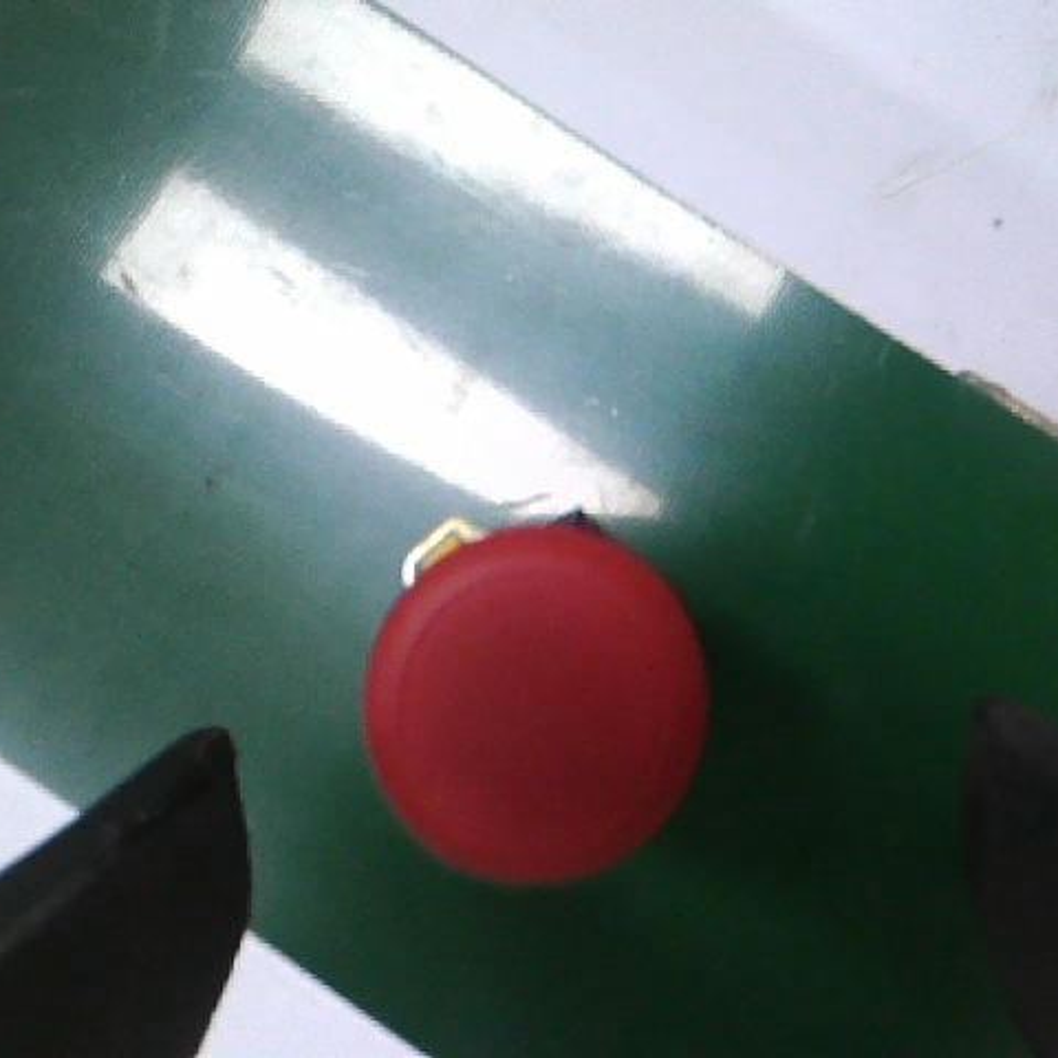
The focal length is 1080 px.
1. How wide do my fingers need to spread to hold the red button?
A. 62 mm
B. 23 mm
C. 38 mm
C
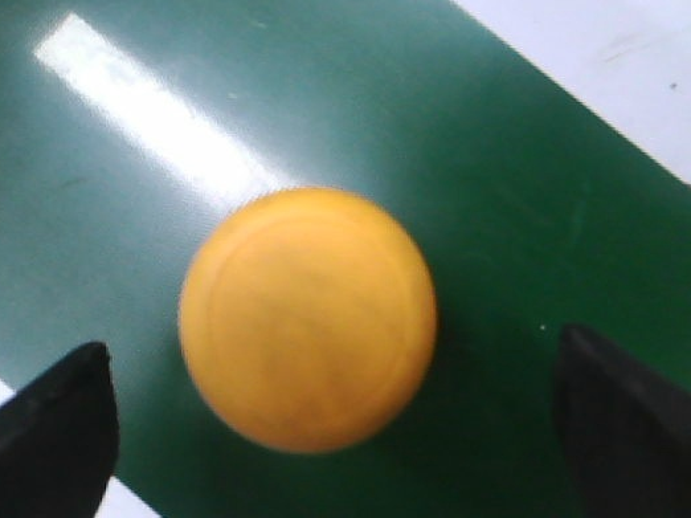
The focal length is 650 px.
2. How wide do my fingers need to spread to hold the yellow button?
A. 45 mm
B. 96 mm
A
